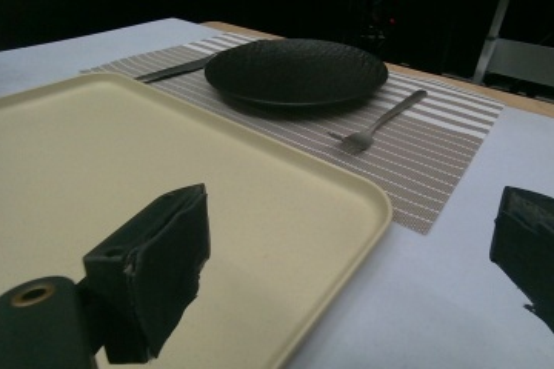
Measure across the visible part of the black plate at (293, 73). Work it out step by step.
True size ≈ 20.4 cm
Opposite edges: (205, 72), (387, 72)
Size in the image = 387 − 205 = 182 px
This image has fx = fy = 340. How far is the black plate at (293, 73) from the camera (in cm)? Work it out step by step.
Distance = focal length × true size / size in the image = 340 × 20.4 / 182 = 38.1 cm
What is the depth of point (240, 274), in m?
0.189
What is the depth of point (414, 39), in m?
1.742
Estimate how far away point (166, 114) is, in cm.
32.8
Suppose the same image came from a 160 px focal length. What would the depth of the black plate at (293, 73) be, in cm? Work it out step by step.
Distance = focal length × true size / size in the image = 160 × 20.4 / 182 = 17.9 cm
